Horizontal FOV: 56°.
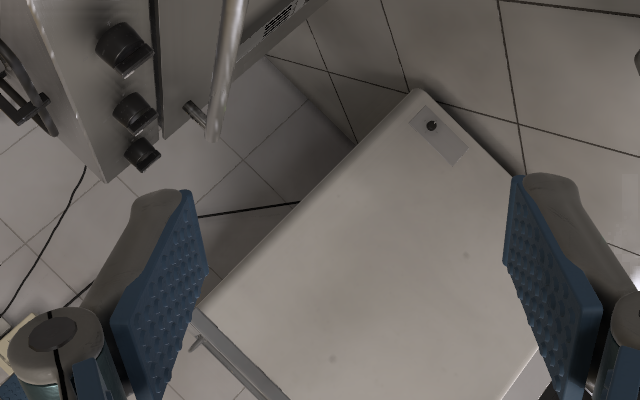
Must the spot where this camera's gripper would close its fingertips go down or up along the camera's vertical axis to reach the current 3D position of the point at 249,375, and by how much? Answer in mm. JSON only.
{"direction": "down", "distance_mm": 347}

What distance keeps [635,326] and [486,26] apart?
124.1 cm

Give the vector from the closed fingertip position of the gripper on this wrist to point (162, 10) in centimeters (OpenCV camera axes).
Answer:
(-14.7, -17.9, 39.4)

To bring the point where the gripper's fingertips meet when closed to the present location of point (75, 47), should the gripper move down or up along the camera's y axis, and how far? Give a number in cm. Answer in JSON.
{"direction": "up", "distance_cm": 13.2}

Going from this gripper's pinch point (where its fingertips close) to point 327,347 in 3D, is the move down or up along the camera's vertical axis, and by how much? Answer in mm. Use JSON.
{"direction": "down", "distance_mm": 303}

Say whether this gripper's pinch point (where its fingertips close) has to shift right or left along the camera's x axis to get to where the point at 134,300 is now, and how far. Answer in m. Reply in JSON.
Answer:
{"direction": "left", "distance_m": 0.040}

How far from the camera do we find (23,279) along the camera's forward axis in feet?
5.58

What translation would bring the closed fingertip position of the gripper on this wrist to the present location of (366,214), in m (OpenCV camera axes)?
(0.099, 0.023, 1.221)

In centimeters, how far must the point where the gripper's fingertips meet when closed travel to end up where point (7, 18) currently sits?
44.7

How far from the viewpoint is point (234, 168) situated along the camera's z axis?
1.92 meters

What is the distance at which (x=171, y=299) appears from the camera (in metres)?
0.12

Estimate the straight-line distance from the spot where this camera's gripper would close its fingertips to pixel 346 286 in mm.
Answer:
1185

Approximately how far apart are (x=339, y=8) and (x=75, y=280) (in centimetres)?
107.1

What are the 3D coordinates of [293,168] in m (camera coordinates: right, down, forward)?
(-0.087, -0.104, 1.967)

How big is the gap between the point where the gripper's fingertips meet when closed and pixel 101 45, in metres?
0.43

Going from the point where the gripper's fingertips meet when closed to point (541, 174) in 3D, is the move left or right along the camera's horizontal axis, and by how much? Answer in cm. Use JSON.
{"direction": "right", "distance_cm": 4.1}

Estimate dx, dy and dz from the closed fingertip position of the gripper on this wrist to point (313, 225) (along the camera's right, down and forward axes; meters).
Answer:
(-0.021, 0.046, 1.186)

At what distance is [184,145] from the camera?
1901 mm

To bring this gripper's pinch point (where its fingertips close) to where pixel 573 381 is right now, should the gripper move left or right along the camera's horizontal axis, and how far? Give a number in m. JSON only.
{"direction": "right", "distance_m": 0.038}

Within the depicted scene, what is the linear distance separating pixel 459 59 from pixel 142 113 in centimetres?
91.3
